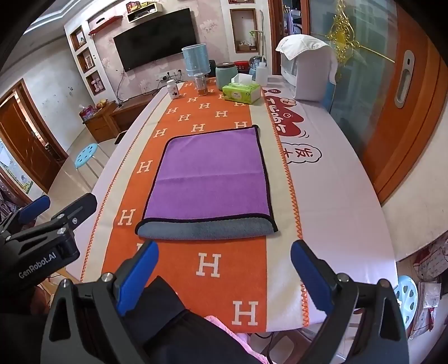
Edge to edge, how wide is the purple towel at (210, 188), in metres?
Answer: Around 0.29m, I'd say.
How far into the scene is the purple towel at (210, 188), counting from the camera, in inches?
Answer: It's 16in away.
